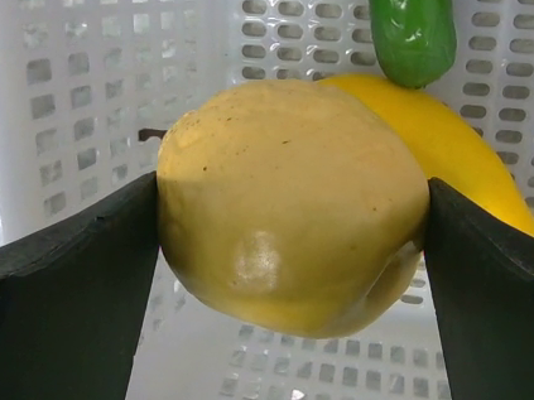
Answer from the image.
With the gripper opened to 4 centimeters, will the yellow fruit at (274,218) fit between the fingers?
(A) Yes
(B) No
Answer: (B) No
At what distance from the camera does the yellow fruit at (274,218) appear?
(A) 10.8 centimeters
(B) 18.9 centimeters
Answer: (A) 10.8 centimeters
